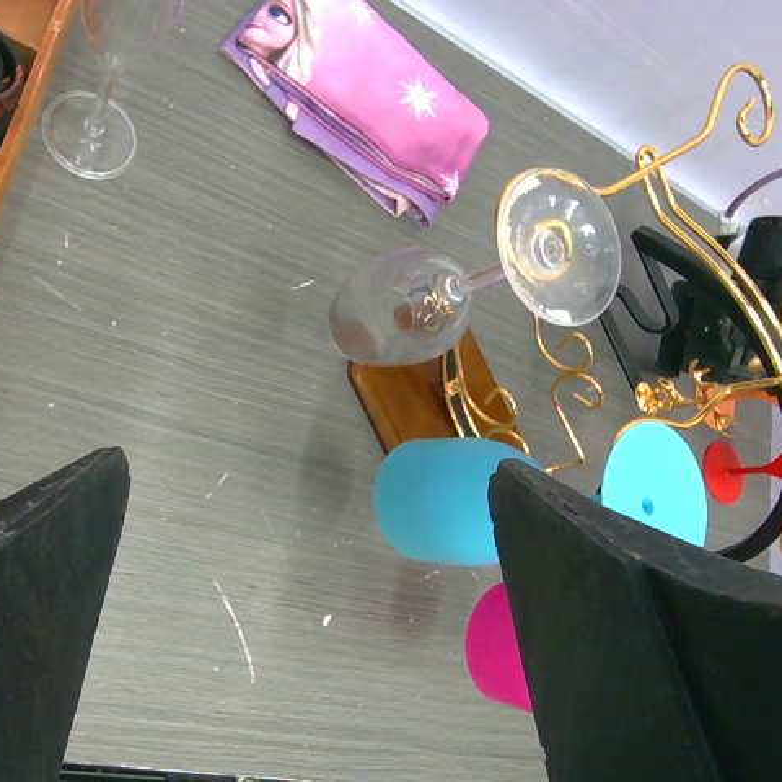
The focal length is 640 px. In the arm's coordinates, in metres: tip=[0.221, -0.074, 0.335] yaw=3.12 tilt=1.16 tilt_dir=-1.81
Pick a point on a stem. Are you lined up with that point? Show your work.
Stem: pixel (96, 121)
Spot straight below the gripper: (96, 511)
Error right in the picture: about -0.028 m
Error up in the picture: about 0.279 m
Picture right, in the arm's axes = (cos(yaw), sin(yaw)) = (cos(3.12), sin(3.12)) = (-1.000, 0.022)
Picture up, in the arm's axes = (-sin(yaw), cos(yaw)) = (-0.022, -1.000)
Move = error right * picture right + error up * picture up = -0.028 * (-1.000, 0.022) + 0.279 * (-0.022, -1.000) = (0.022, -0.280) m
Target = tip + move = (0.221, -0.074) + (0.022, -0.280) = (0.243, -0.354) m
Length of the move = sqrt(0.022^2 + (-0.280)^2) = 0.281 m
Lined up (within 0.02 m)? 0.281 >= 0.02, so no
